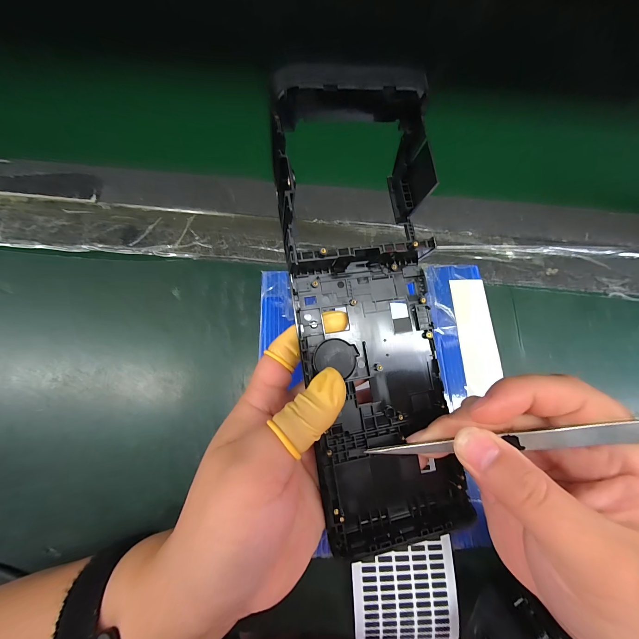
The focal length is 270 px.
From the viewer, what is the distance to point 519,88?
1.831ft

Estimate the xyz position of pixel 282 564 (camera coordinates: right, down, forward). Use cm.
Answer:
(-1.5, 10.1, 11.3)

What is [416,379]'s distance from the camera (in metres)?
0.150

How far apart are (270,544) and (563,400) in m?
0.123

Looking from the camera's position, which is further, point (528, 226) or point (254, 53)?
point (254, 53)

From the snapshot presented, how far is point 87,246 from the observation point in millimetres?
237

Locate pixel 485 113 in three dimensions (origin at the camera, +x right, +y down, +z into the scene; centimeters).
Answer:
(33.9, -42.1, 56.0)

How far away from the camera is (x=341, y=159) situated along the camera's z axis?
0.277 meters

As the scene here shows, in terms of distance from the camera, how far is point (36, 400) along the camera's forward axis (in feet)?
0.648

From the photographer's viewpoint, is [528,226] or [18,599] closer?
[18,599]

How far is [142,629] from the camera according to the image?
100 millimetres

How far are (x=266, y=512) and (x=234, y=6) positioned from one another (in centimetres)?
106.1

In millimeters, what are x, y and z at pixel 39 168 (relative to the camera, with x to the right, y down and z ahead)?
(-262, -142, 256)

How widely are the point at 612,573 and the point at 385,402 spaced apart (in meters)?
0.089

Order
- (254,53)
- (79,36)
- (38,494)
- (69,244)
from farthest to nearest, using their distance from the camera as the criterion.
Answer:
(254,53) > (79,36) > (69,244) > (38,494)

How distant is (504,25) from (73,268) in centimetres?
80.5

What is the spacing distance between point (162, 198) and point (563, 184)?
56.4 centimetres

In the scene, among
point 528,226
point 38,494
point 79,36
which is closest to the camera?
point 38,494

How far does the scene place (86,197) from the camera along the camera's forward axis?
24.9cm

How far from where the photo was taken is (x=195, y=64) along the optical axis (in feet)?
2.450

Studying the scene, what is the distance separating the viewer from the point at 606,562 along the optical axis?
0.277 ft

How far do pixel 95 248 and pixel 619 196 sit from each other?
2.036ft

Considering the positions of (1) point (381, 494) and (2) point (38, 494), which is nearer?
(1) point (381, 494)
